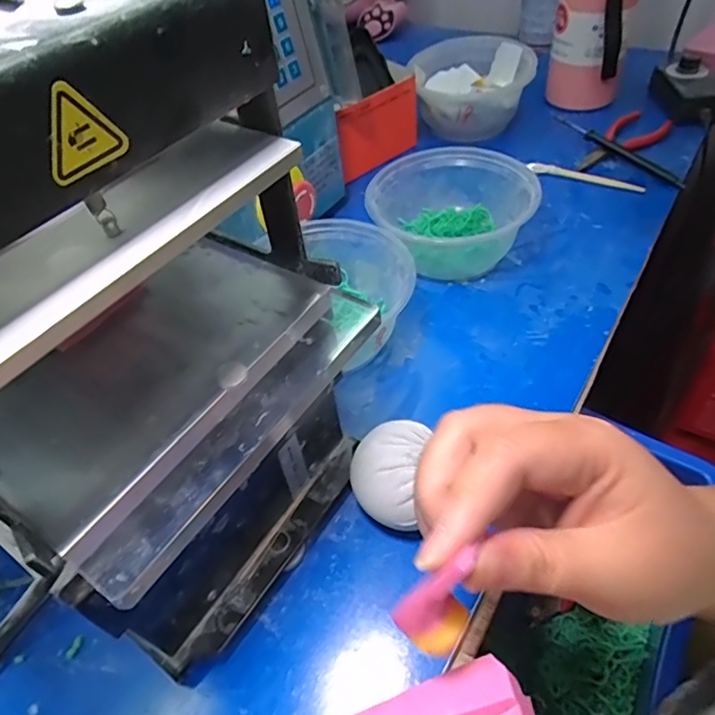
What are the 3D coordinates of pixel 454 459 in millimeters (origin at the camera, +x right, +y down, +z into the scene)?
(33, 34, 179)

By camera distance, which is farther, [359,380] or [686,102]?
[686,102]

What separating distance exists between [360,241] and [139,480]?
28.5 centimetres

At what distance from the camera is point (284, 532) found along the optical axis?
30.0 centimetres

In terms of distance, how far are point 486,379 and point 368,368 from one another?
8.6 cm

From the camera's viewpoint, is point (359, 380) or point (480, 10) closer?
point (359, 380)

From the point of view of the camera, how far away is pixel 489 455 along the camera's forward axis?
0.16 m

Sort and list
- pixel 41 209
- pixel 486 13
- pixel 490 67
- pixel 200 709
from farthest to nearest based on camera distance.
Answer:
pixel 486 13
pixel 490 67
pixel 200 709
pixel 41 209

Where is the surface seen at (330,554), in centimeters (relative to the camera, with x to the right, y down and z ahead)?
(-1.6, 11.2, 30.3)

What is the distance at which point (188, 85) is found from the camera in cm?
14.6

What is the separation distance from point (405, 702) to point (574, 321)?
0.30 metres

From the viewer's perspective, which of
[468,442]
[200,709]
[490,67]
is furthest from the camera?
[490,67]

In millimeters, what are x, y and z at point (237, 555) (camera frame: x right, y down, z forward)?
(-63, 104, 279)

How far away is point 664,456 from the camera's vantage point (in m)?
0.39

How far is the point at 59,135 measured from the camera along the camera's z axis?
122mm

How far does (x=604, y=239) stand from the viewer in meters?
0.46

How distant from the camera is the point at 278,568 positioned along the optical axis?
11.38 inches

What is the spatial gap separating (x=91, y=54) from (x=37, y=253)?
0.06 metres

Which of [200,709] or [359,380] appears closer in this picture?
[200,709]

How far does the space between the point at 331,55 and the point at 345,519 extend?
14.75 inches

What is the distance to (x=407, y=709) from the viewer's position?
17.9 cm

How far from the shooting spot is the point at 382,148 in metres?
0.56

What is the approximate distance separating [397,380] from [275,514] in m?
0.14
